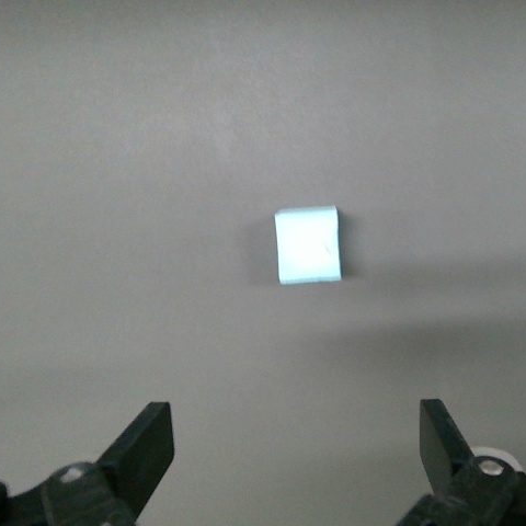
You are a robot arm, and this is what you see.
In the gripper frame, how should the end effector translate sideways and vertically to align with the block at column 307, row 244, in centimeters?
Move the gripper 0.7 centimeters left and 6.2 centimeters up.
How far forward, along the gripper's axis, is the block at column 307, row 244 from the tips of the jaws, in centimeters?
Around 25.2 centimeters forward.
